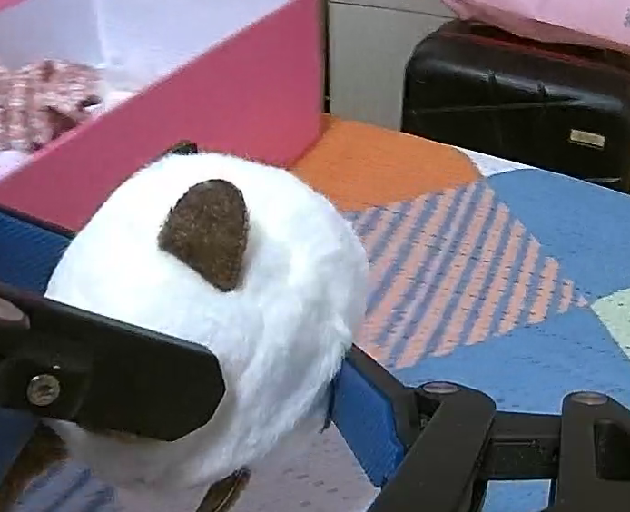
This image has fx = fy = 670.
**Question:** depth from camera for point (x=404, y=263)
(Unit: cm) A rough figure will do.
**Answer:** Roughly 36 cm from the viewpoint.

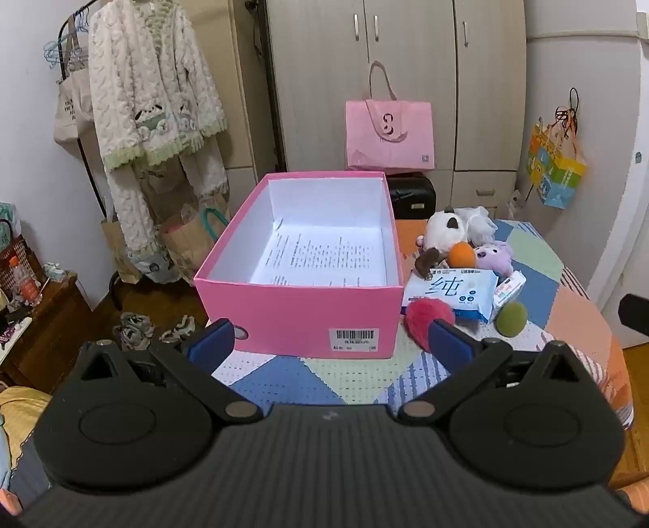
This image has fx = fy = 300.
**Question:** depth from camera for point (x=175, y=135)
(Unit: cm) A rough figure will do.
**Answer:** Roughly 89 cm from the viewpoint.

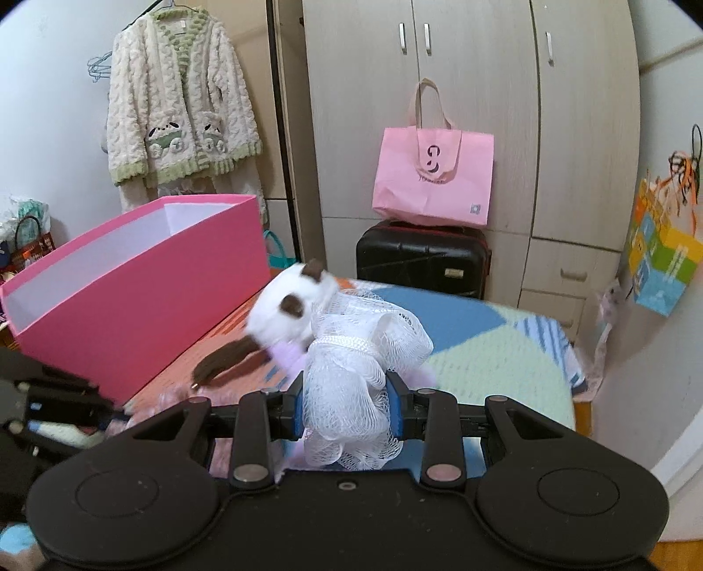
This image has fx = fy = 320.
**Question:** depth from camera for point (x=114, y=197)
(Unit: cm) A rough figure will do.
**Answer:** Roughly 124 cm from the viewpoint.

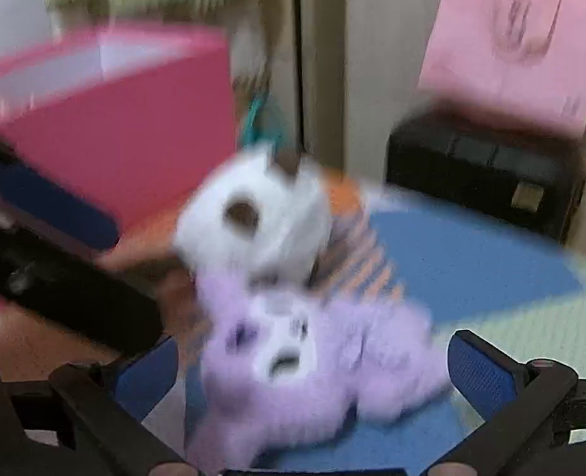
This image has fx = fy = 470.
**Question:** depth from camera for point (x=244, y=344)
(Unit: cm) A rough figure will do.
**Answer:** Roughly 18 cm from the viewpoint.

